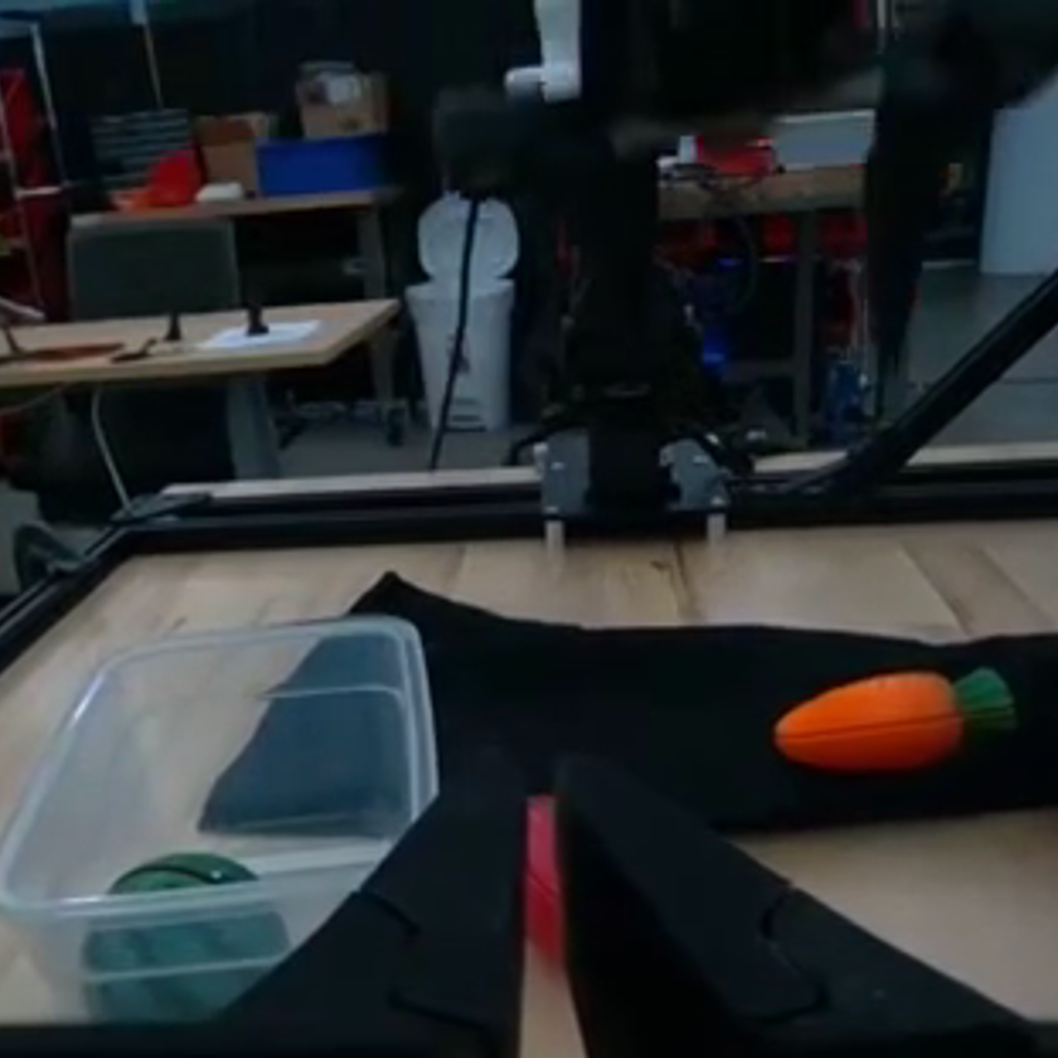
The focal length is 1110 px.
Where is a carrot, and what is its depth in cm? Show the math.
Location: (882, 726)
Endpoints: (777, 721), (1012, 721)
Span in the image = 1012 − 777 = 235 px
Real span ≈ 9.2 cm
Depth = focal length × real span / span in the image = 1110 × 9.2 / 235 = 43.5 cm
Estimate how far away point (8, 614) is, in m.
0.695
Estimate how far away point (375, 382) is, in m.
4.782
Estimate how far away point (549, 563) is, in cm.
73.3
